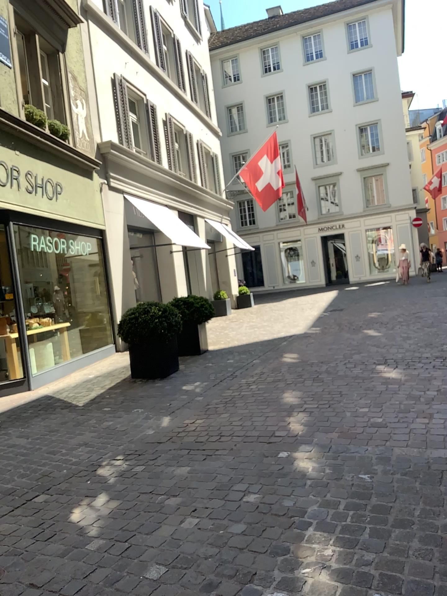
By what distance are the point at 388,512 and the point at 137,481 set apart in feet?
5.19

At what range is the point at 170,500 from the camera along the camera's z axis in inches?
113

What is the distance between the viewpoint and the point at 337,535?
2.29 meters

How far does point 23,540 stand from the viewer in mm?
2674

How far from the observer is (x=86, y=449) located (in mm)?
3998

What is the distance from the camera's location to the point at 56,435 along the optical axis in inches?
174

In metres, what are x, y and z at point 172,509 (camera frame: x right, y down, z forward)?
(-0.29, 1.18, 2.75)

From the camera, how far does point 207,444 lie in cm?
377

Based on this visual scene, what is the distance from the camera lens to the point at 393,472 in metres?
2.88

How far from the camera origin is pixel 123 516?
275cm

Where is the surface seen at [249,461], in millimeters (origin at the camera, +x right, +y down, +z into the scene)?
(165, 1099, 3330)

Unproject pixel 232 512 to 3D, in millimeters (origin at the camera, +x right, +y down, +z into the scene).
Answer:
(44, 1137, 2629)

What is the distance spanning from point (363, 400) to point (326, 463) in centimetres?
140

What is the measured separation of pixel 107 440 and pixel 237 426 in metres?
1.10

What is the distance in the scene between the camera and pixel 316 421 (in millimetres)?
3980
